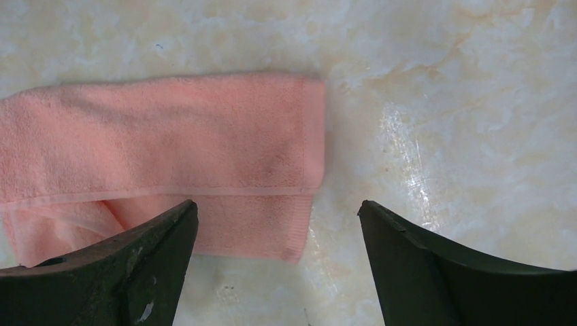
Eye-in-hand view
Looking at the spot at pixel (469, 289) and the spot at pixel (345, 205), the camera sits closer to the spot at pixel (469, 289).
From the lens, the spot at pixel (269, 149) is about 23.9 cm away.
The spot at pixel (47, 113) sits 23.3 cm from the camera.
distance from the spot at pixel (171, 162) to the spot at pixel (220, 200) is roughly 5.4 cm
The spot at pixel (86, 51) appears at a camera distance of 25.6 cm.
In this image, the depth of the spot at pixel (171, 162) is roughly 25.3 cm.
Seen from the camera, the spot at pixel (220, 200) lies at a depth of 25.1 cm.
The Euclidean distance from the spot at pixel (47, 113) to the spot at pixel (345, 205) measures 25.0 cm.
